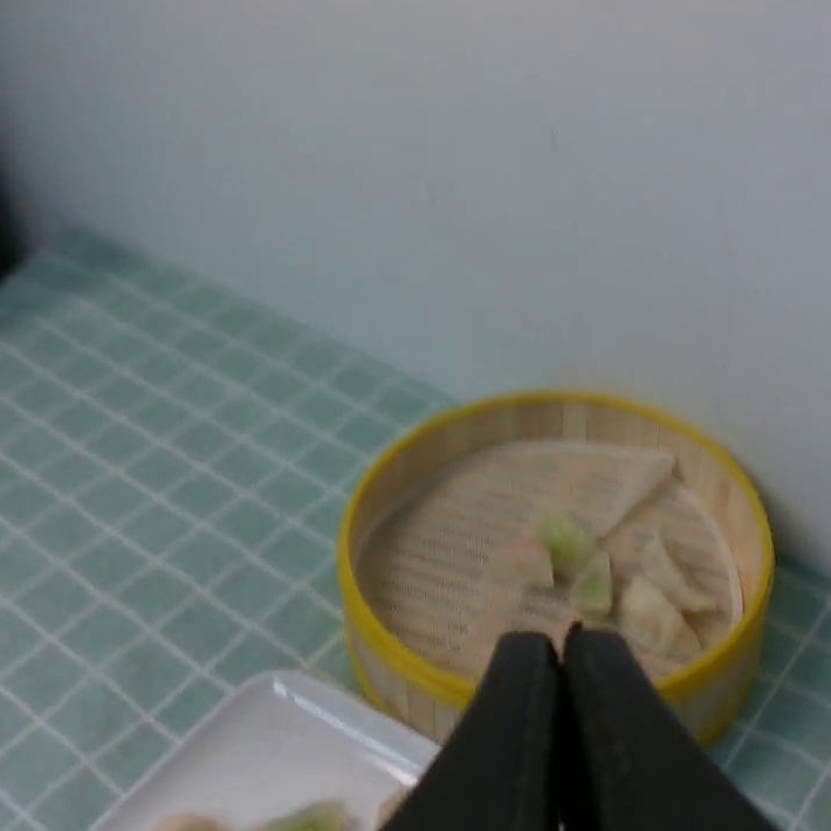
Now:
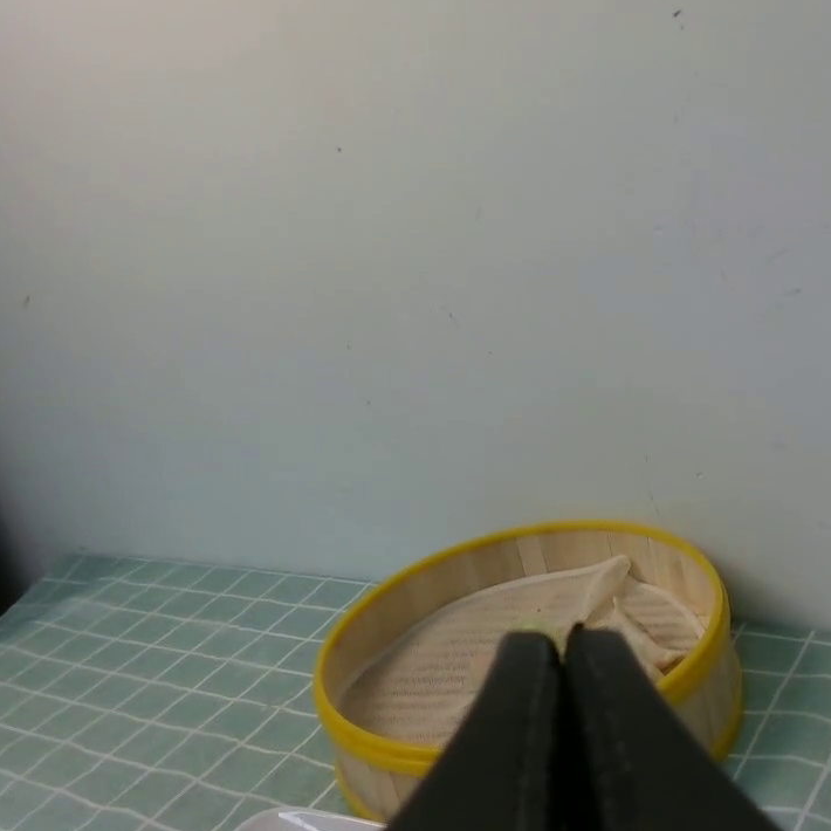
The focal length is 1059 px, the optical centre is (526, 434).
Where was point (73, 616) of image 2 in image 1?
[78, 327]
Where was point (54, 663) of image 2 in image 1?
[57, 386]
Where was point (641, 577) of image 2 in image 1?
[683, 479]
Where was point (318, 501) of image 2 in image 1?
[359, 287]
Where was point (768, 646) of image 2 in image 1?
[793, 593]
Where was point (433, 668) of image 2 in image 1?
[456, 538]
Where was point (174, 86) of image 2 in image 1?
out of view
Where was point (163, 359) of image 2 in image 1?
[211, 82]
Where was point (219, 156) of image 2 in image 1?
out of view
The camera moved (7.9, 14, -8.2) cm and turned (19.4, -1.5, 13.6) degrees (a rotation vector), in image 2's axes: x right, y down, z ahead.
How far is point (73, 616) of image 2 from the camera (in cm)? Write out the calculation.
Same point in image 1: (78, 327)
Lens distortion: small
Corrected for the turn = (78, 327) rotated by (-19.4, 1.5, -13.6) degrees = (123, 797)
Disparity in y = 797 - 616 = 181 px
Pixels from centre = 797 - 434 = 363 px
Depth = (focal length · move down - pixels from centre · move ahead) / disparity = (1059 · 14 - 363 · (-8.2)) / 181 = (14826 - (-2976.6)) / 181 = 17802.6 / 181 = 98.4 cm
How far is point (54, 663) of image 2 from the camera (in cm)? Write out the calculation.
Same point in image 1: (57, 386)
Lens distortion: small
Corrected for the turn = (57, 386) rotated by (-19.4, 1.5, -13.6) degrees = (108, 866)
Disparity in y = 866 - 663 = 203 px
Pixels from centre = 866 - 434 = 432 px
Depth = (focal length · move down - pixels from centre · move ahead) / disparity = (1059 · 14 - 432 · (-8.2)) / 203 = (14826 - (-3542.4)) / 203 = 18368.4 / 203 = 90.5 cm
